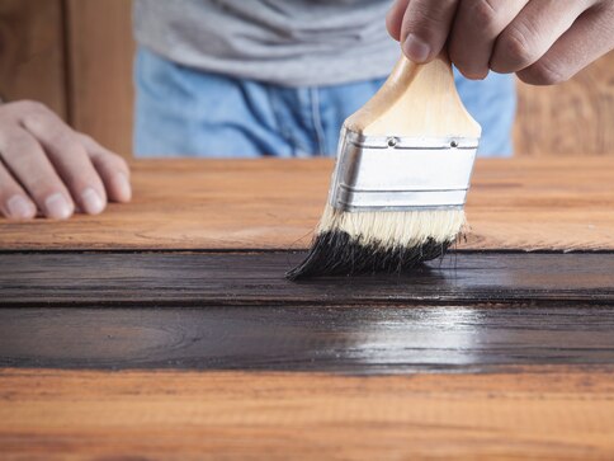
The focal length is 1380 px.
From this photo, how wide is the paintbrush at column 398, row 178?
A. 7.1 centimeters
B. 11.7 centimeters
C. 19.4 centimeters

A

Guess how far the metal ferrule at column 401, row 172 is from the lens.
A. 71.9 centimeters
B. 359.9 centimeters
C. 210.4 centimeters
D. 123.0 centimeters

A

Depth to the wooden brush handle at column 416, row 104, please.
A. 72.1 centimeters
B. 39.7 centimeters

A

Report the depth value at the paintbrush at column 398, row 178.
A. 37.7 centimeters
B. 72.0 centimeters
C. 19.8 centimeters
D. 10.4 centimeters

B

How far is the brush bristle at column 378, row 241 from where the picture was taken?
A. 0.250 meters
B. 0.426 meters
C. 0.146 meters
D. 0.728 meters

D

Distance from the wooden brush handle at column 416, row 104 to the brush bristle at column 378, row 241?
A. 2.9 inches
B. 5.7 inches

A

